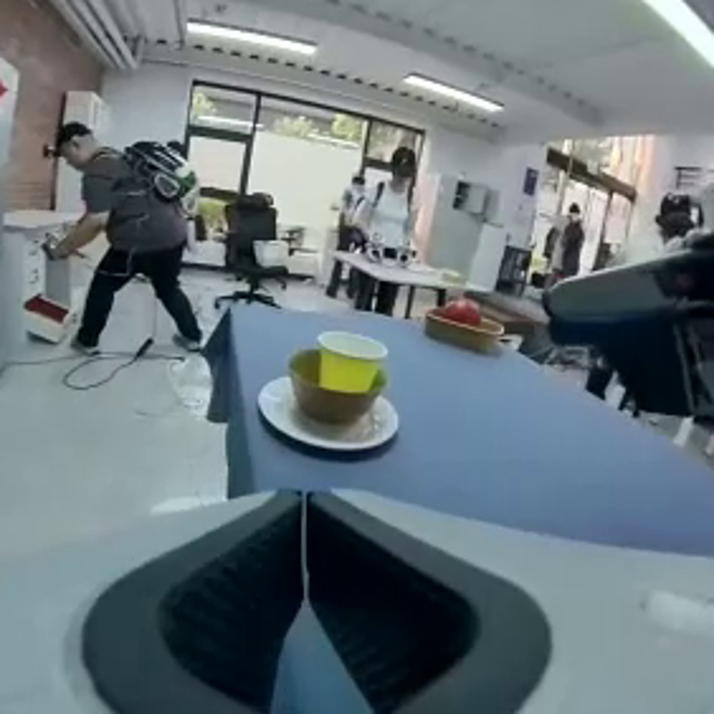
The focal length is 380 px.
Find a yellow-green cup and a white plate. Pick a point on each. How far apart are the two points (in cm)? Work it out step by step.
Yellow-green cup: pixel (348, 360), depth ≈ 40.1 cm
White plate: pixel (277, 401), depth ≈ 41.2 cm
Gap in the image plane ≈ 8.9 cm
Depth gap = 41.2 − 40.1 = 1.1 cm
Straight-line distance = √(gap in the image plane² + depth gap²) = √(8.9² + 1.1²) = 9.0 cm
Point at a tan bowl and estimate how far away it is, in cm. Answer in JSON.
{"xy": [327, 406], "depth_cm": 37.9}
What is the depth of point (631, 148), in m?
4.311
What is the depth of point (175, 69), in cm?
430.6
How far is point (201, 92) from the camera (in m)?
4.602
